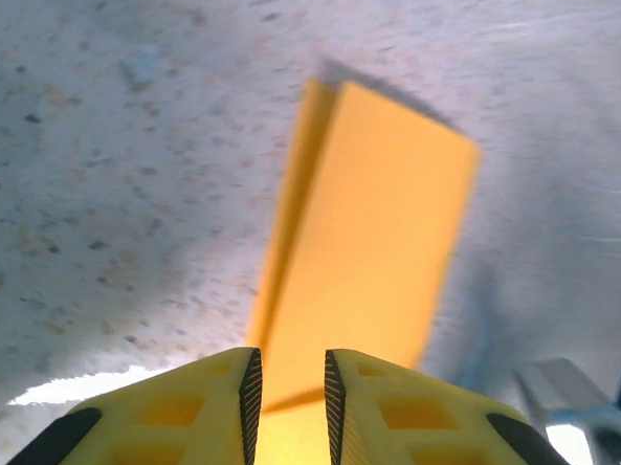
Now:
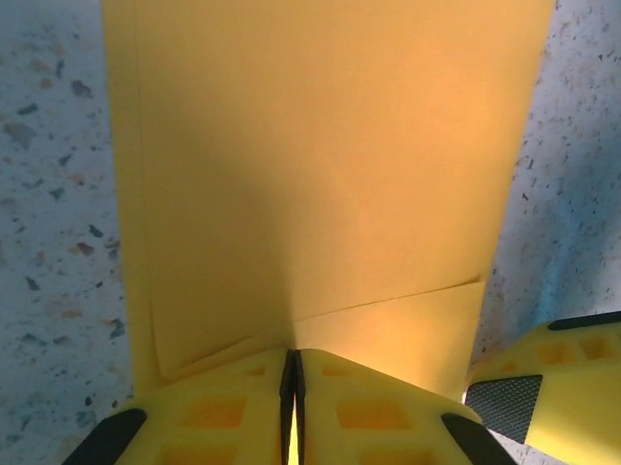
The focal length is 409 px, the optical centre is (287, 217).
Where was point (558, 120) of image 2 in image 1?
[464, 288]
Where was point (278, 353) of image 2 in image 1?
on the gripper
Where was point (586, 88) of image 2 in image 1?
[479, 269]
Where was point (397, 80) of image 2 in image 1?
[382, 276]
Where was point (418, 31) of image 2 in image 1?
[393, 252]
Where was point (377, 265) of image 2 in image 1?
hidden
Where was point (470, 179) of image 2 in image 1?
[414, 325]
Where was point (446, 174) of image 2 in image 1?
[402, 323]
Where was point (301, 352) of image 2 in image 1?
on the gripper
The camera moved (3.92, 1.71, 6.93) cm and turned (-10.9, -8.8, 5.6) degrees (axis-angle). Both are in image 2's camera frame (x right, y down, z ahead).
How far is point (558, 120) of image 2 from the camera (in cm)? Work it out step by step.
Same point in image 1: (464, 288)
Lens distortion: small
With the camera's turn undone = (464, 288) rotated by (10.9, 8.8, -5.6) degrees = (545, 190)
Parallax in y = 190 − 120 = 70 px
Pixels from centre = 190 − 217 = -27 px
Depth = (focal length × move down − pixels from centre × move ahead) ÷ parallax = (409 × 1.71 − (-27) × 6.93) ÷ 70 = (699.39 − (-187.11)) ÷ 70 = 886.5 ÷ 70 = 12.7 cm
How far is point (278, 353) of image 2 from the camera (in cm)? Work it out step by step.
Same point in image 1: it moves with the camera, so can't triangulate
Estimated depth ≈ 8.4 cm
